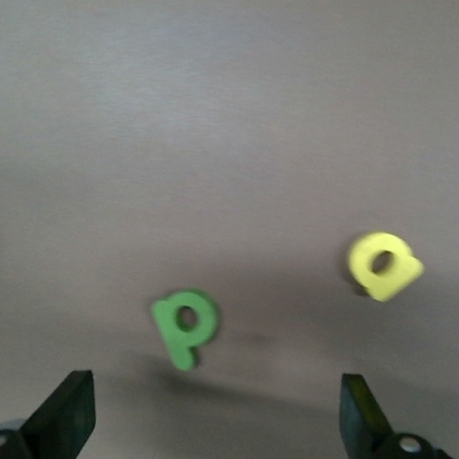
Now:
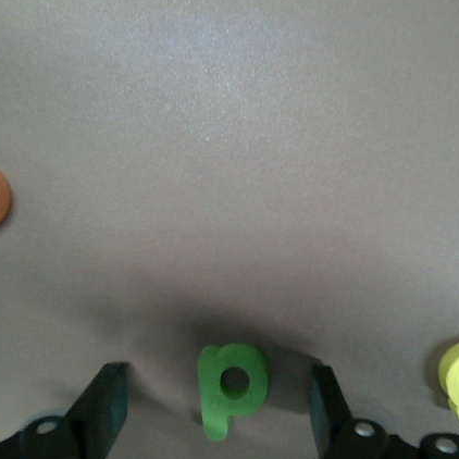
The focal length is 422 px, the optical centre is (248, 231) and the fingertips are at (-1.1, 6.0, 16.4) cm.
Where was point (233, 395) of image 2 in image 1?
[188, 329]
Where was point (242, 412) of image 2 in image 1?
[199, 341]
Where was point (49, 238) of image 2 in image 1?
[19, 251]
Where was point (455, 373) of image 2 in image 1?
[360, 263]
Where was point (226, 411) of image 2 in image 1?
[186, 343]
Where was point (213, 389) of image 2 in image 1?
[171, 329]
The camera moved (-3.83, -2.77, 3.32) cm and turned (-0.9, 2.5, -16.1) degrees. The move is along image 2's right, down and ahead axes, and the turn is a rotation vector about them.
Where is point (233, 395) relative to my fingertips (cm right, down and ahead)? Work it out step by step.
In image 1: (188, 329)
Lens distortion: small
Without the rotation = (188, 329) rotated by (0.9, -2.5, 16.1) degrees = (145, 300)
Disparity in y = 300 - 395 = -95 px
Pixels from centre = 300 - 231 = 69 px
Depth = (focal length * move down - pixels from centre * move ahead) / disparity = (422 * (-2.77) - 69 * 3.32) / (-95) = (-1168.94 - 229.08) / (-95) = -1398.02 / (-95) = 14.7 cm
Right of the camera = (x - centre x) * depth / focal length = (233 - 248) * 14.7 / 422 = -0.5 cm
Down from the camera = (y - centre y) * depth / focal length = (395 - 231) * 14.7 / 422 = 5.7 cm
From the fingertips = (right, down, depth) - fingertips = (-0.5, 5.7, 14.7) - (-1.1, 6.0, 16.4) = (0.6, -0.3, -1.7) cm
Between the fingers? yes
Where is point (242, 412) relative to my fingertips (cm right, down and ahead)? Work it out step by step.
In image 1: (199, 341)
Lens distortion: small
Without the rotation = (199, 341) rotated by (0.9, -2.5, 16.1) degrees = (153, 314)
Disparity in y = 314 - 412 = -98 px
Pixels from centre = 314 - 231 = 83 px
Depth = (focal length * move down - pixels from centre * move ahead) / disparity = (422 * (-2.77) - 83 * 3.32) / (-98) = (-1168.94 - 275.56) / (-98) = -1444.5 / (-98) = 14.7 cm
Right of the camera = (x - centre x) * depth / focal length = (242 - 248) * 14.7 / 422 = -0.2 cm
Down from the camera = (y - centre y) * depth / focal length = (412 - 231) * 14.7 / 422 = 6.3 cm
From the fingertips = (right, down, depth) - fingertips = (-0.2, 6.3, 14.7) - (-1.1, 6.0, 16.4) = (0.9, 0.3, -1.7) cm
Between the fingers? yes
